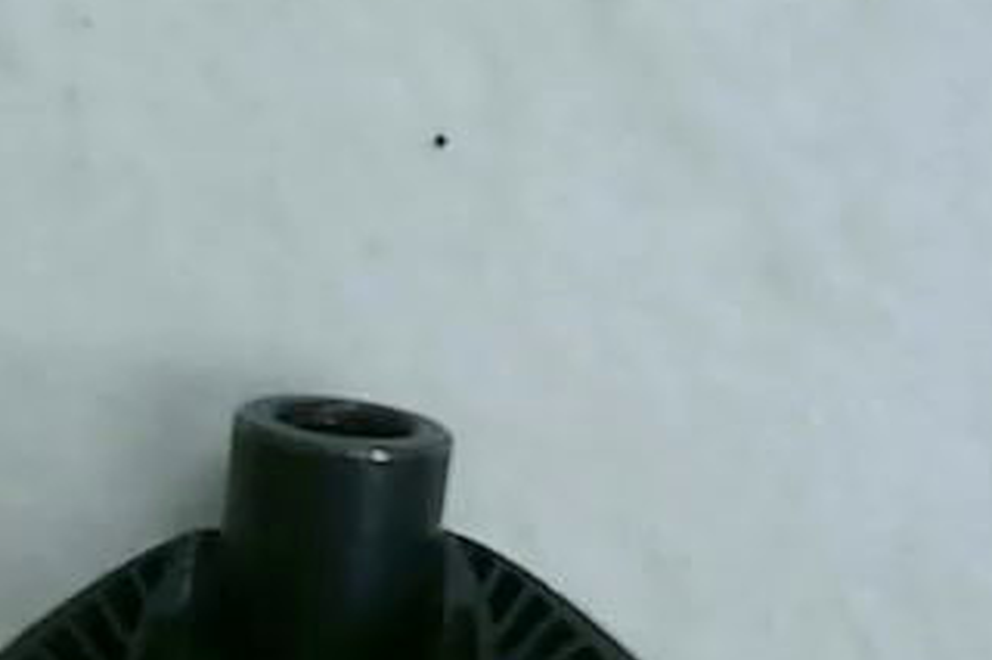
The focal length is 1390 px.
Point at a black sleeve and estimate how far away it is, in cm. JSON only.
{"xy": [330, 658], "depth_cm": 11.5}
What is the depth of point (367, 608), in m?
0.115
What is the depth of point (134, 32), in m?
0.124
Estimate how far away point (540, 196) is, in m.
0.128
